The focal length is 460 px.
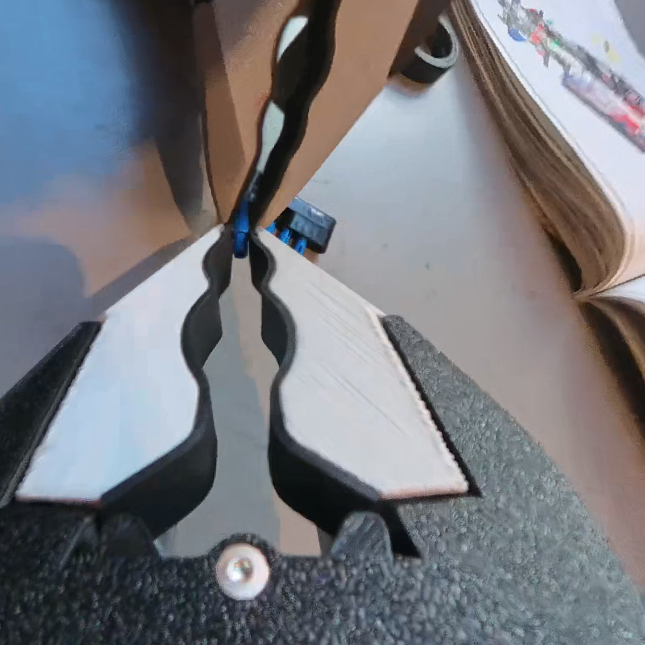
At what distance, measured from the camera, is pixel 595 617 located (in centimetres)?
6.1

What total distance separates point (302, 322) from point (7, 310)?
109 mm

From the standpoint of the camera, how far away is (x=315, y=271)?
113 millimetres

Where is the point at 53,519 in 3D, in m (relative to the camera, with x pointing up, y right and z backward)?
(-0.026, -0.036, -0.058)

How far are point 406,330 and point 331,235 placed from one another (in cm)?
12.2

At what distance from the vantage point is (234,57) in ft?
0.394

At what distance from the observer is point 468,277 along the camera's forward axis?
25.1cm

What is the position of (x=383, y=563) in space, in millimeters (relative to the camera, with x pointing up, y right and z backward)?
(-27, 6, -58)

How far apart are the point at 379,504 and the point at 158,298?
61 mm

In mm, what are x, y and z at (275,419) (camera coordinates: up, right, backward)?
(-15, -9, -77)

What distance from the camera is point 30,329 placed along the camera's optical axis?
140 millimetres

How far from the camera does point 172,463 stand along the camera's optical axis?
0.220 feet

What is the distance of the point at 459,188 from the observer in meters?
0.263

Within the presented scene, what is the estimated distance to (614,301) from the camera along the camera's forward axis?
10.97 inches

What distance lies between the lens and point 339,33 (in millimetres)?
131
